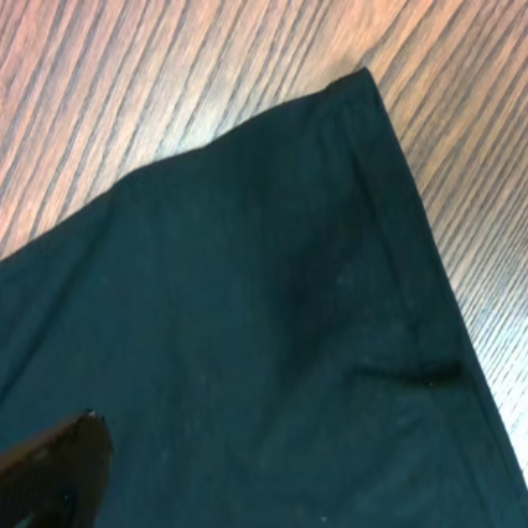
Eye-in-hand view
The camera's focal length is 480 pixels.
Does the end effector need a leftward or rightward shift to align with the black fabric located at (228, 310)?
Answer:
Left.
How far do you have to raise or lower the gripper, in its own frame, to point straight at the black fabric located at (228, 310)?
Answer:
Down by 4.6 centimetres.
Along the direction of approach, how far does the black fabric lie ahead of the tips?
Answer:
Roughly 12.8 centimetres.
